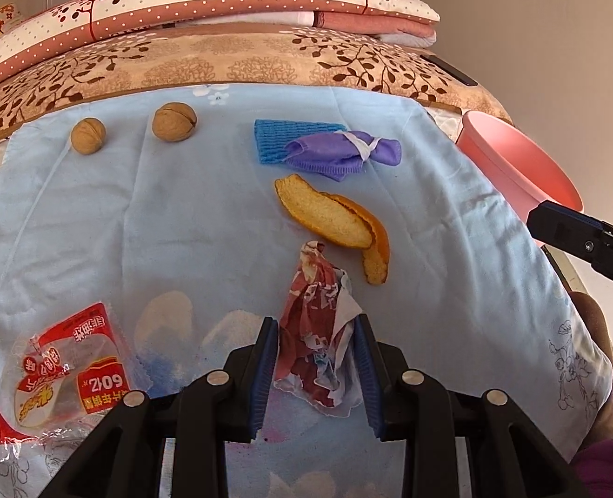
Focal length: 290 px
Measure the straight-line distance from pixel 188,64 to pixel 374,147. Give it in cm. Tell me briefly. Best guess: 31.3 cm.
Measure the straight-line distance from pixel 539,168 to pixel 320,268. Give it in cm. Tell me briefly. Best guess: 46.1 cm.
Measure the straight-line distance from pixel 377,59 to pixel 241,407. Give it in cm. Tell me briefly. Best guess: 57.0 cm.
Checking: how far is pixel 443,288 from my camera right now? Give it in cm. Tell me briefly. 17.3 cm.
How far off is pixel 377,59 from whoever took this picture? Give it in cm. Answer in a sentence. The depth is 44.4 cm.
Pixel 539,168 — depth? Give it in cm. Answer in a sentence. The depth is 34.9 cm.
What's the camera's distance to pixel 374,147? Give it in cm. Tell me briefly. 20.9 cm from the camera.
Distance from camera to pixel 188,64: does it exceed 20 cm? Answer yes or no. Yes
